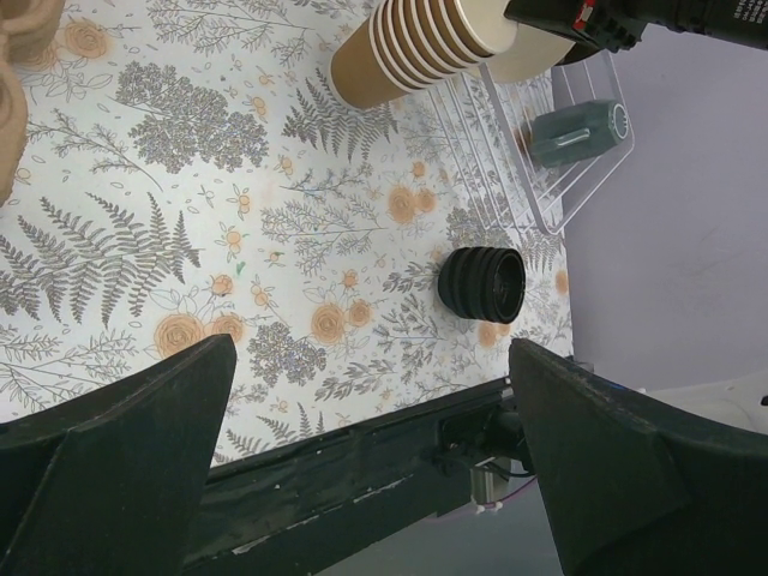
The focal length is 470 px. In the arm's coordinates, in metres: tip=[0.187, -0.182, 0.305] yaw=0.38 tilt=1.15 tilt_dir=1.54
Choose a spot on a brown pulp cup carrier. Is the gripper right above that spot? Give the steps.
Brown pulp cup carrier: pixel (28, 21)
Spot straight below the gripper: (128, 344)
Gap right in the picture: about -0.083 m
Gap up in the picture: about 0.186 m
Picture right, in the arm's axes = (cos(yaw), sin(yaw)) = (cos(0.38), sin(0.38)) = (0.929, 0.371)
Picture up, in the arm's axes = (-sin(yaw), cos(yaw)) = (-0.371, 0.929)
Move = gap right * picture right + gap up * picture up = -0.083 * (0.929, 0.371) + 0.186 * (-0.371, 0.929) = (-0.146, 0.142) m
Goal = tip + move = (0.187, -0.182) + (-0.146, 0.142) = (0.041, -0.040) m
Distance to move = sqrt((-0.146)^2 + 0.142^2) = 0.204 m
Lined up (within 0.02 m)? 0.204 >= 0.02, so no
